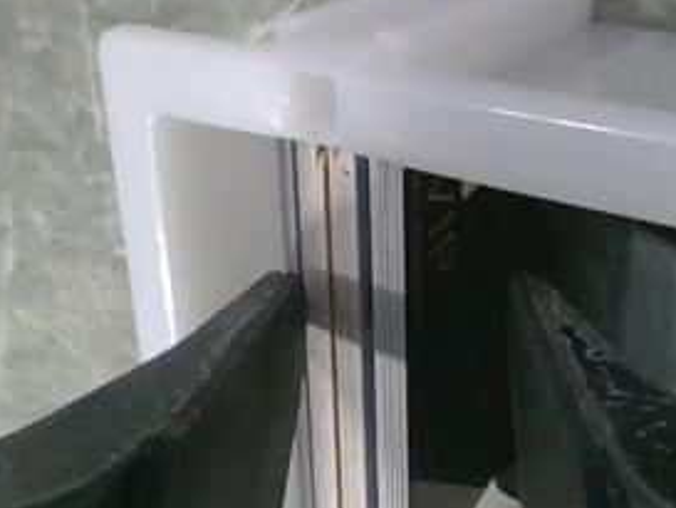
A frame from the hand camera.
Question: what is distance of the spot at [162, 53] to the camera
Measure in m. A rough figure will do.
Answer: 0.12 meters.

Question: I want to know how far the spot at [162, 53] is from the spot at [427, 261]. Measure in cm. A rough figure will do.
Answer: 5 centimeters.

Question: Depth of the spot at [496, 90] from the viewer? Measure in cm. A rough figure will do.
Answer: 10 centimeters.

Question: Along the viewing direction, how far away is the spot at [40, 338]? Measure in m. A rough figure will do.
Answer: 0.31 meters.

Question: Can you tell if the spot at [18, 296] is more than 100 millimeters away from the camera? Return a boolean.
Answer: True

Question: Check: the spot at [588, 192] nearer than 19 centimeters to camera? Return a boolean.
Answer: True

